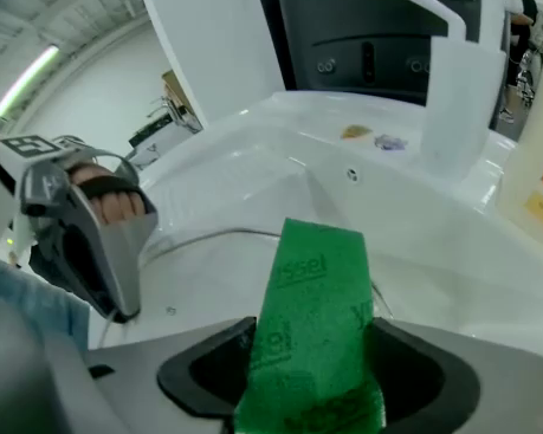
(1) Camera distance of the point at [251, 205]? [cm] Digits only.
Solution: 29.2
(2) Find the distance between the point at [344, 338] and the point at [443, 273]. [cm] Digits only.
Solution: 15.6
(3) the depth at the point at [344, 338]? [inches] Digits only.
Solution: 2.9
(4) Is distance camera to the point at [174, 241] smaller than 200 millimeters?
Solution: No
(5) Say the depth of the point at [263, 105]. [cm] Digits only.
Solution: 42.8
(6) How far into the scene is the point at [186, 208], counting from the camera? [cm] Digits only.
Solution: 30.4
